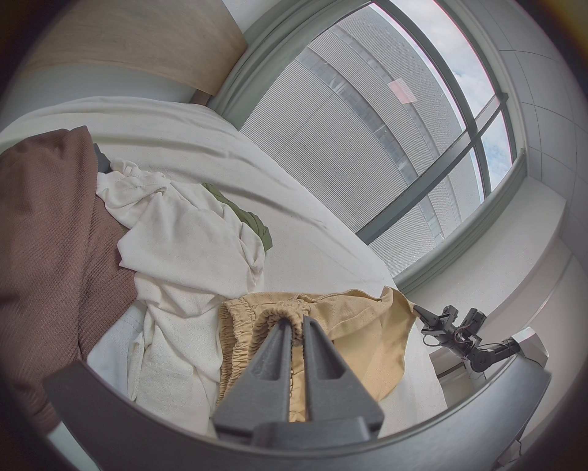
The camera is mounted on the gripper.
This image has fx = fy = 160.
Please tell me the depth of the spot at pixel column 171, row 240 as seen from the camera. Its depth is about 13.4 cm.
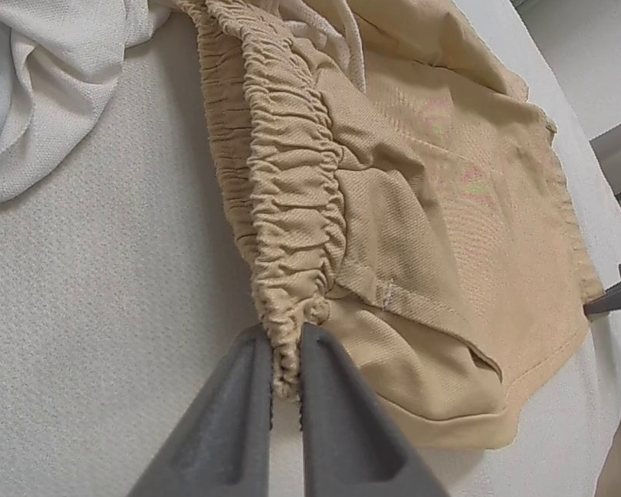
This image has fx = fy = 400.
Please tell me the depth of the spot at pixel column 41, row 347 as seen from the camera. Its depth is about 8.9 cm.
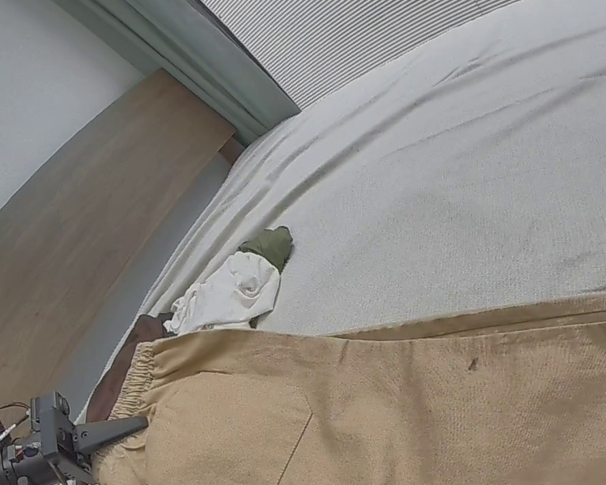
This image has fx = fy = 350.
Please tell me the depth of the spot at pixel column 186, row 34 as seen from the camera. Its depth is about 116.2 cm.
